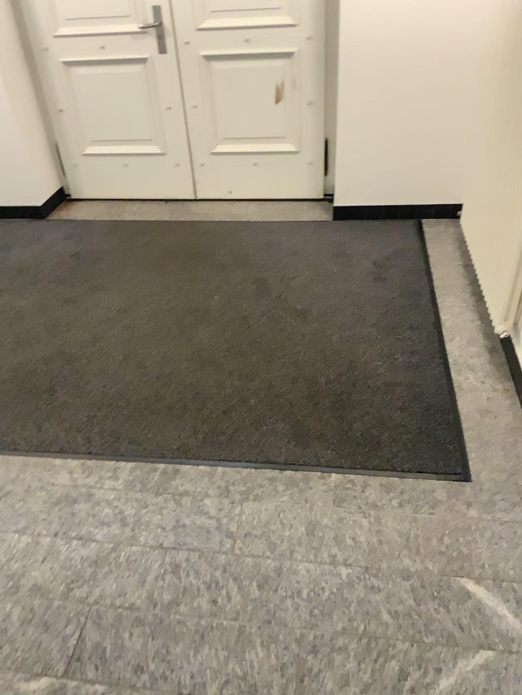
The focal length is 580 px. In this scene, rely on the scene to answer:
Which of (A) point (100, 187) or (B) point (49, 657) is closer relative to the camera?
(B) point (49, 657)

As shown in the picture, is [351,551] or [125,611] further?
[351,551]

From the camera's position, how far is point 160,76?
3.45 meters

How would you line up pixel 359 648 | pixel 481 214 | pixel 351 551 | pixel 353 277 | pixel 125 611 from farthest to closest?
pixel 353 277 → pixel 481 214 → pixel 351 551 → pixel 125 611 → pixel 359 648

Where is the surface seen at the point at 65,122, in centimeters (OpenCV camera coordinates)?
(-125, -140, 370)

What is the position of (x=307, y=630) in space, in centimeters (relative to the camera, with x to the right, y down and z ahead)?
(13, 78, 156)

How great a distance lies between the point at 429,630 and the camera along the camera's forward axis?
1538mm

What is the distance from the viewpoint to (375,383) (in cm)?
234

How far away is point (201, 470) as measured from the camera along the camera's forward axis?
2.03 m

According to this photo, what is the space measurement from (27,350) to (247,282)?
1.13 meters

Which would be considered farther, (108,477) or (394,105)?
(394,105)

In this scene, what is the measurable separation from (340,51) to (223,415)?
2025 mm

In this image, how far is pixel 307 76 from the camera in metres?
3.34

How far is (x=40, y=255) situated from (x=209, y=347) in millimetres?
1448

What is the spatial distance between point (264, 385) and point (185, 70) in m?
2.12

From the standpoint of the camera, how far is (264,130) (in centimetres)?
357

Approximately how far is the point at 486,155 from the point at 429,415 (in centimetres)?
119

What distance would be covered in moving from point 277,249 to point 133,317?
96 cm

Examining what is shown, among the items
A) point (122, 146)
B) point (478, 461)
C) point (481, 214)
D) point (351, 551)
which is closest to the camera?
point (351, 551)

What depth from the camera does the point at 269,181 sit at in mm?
3760

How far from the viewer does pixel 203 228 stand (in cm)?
360

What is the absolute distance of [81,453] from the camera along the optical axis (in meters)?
2.12

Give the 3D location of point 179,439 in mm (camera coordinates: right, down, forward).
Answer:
(-300, 372, 2152)
